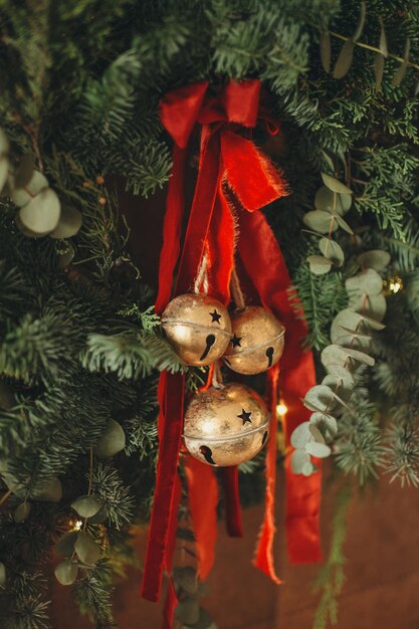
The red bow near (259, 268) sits 0.791 m from the camera.
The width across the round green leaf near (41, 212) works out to 0.033 m.
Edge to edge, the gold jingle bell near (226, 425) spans 0.073 m.
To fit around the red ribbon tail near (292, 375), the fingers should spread 0.031 m.
